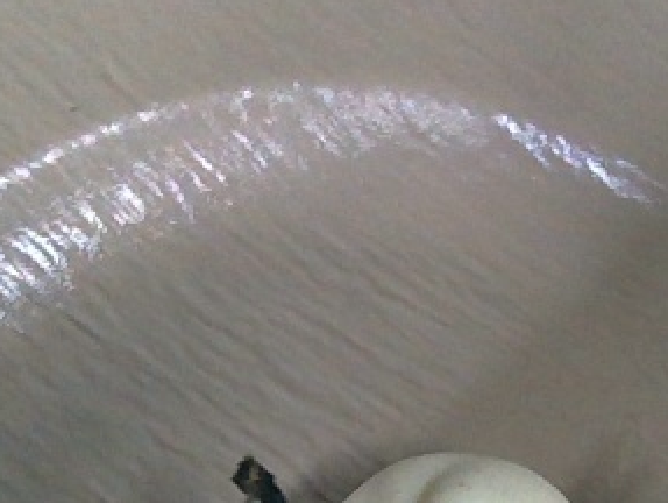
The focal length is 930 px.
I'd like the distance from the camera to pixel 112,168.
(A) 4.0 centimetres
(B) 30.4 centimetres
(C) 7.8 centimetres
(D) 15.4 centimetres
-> D
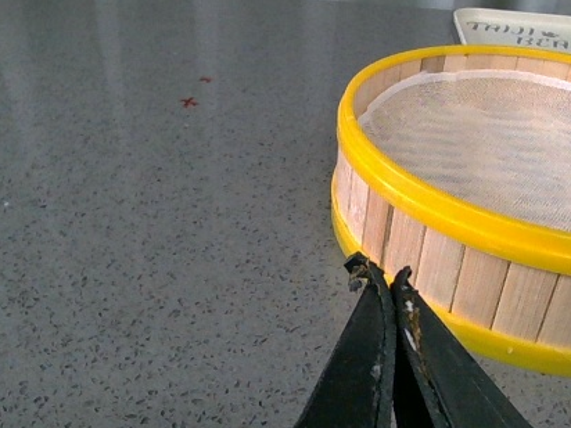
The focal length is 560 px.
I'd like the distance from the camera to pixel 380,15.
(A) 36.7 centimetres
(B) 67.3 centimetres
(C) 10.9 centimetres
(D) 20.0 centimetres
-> B
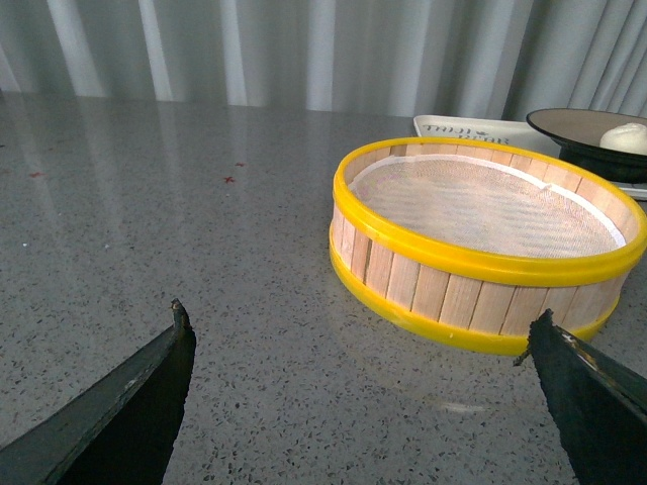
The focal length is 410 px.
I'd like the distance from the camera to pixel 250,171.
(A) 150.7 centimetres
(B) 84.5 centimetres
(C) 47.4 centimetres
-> C
